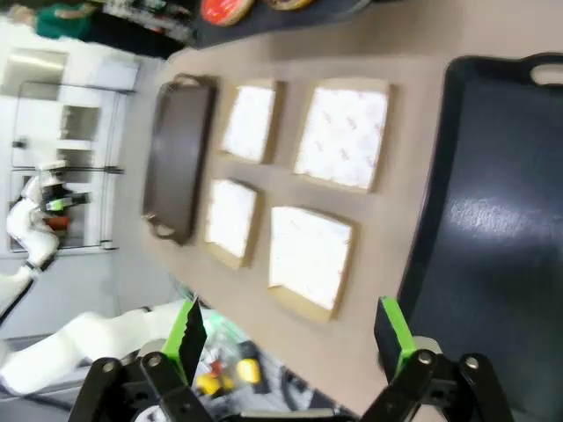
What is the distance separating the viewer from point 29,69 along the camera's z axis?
262.9cm

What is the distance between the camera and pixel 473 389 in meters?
0.08

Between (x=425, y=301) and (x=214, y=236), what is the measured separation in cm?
41.3

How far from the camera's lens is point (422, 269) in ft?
1.13

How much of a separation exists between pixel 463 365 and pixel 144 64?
4.15 meters

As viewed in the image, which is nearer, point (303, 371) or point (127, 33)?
point (303, 371)

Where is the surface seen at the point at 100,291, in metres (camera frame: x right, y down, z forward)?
(-2.475, 0.988, 3.798)

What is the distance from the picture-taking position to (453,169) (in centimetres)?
32.0

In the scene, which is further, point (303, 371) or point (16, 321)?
point (16, 321)

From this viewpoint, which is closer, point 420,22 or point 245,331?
point 420,22

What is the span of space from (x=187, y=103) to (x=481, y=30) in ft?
2.15

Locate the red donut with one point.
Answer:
(227, 8)

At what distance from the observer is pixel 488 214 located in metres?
0.29

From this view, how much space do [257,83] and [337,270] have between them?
0.36 m

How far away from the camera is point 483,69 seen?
276 mm

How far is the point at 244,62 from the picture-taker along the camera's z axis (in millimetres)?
585

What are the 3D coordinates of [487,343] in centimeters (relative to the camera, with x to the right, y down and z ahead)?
(23.1, 14.0, 28.8)

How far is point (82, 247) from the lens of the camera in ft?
11.84
